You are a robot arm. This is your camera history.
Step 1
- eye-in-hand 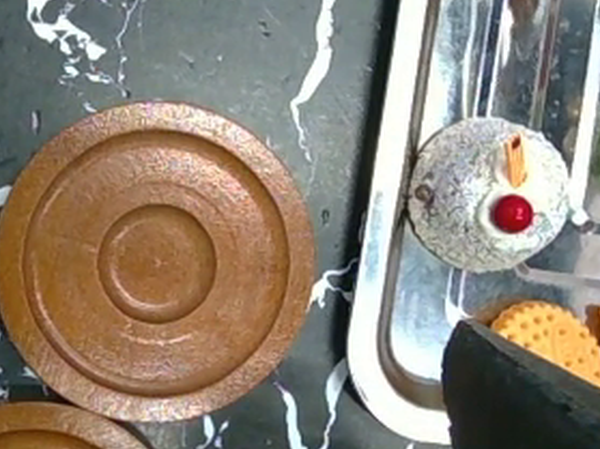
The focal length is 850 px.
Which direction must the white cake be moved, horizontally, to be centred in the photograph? left
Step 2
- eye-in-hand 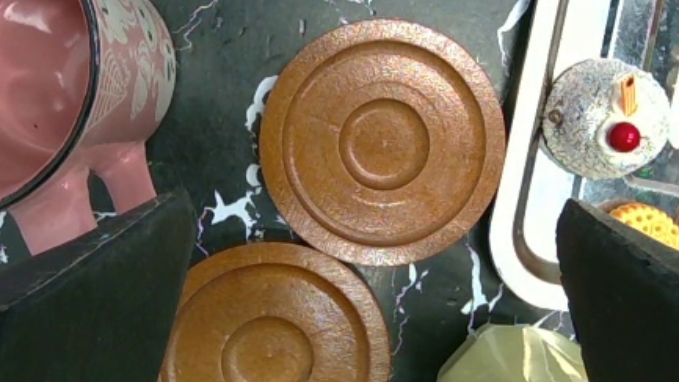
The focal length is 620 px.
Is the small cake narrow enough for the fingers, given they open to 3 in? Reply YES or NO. YES
